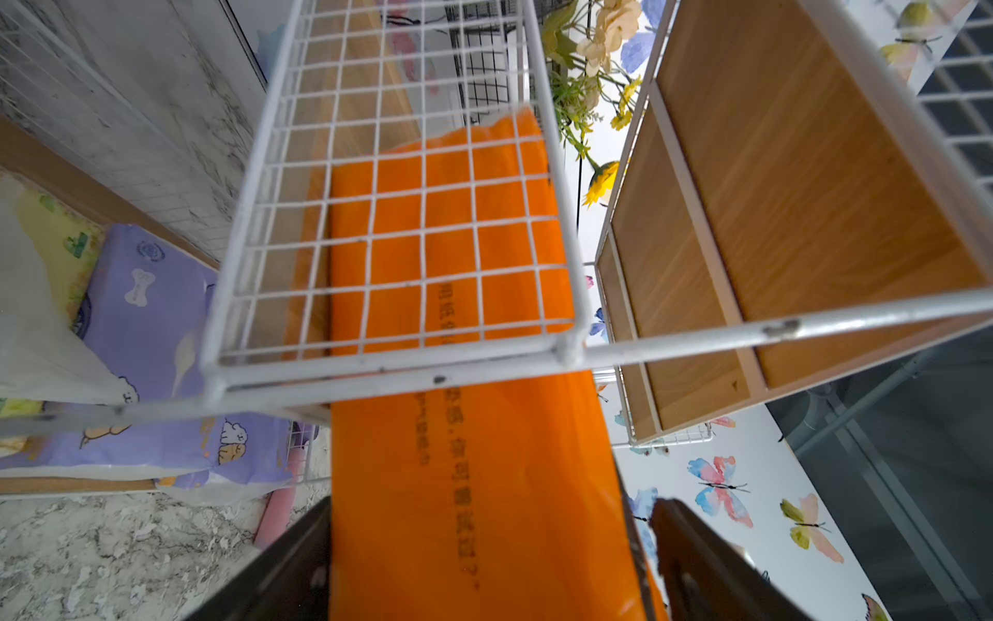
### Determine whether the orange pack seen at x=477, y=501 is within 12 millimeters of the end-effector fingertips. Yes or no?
no

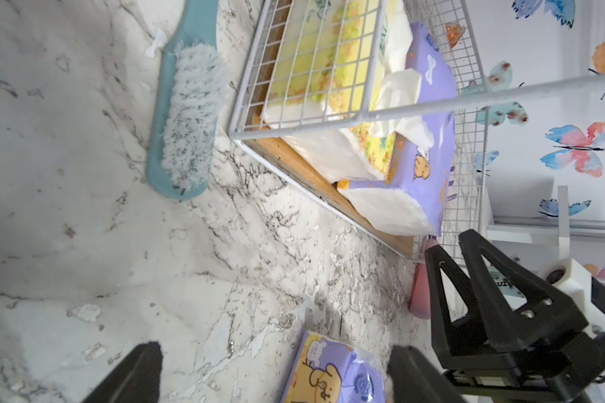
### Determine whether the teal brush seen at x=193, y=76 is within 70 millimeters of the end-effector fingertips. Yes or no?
no

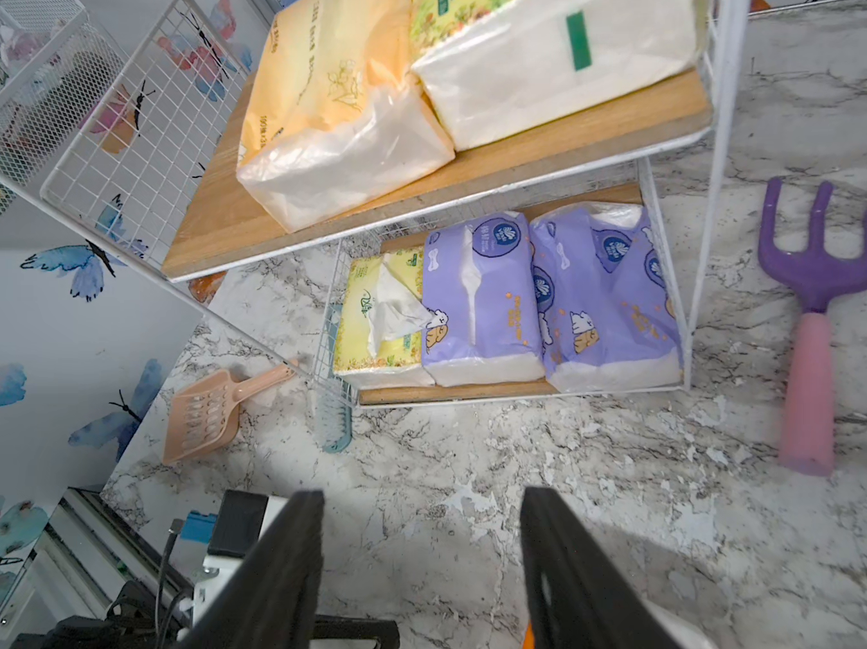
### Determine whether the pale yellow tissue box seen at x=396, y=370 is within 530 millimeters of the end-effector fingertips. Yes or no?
yes

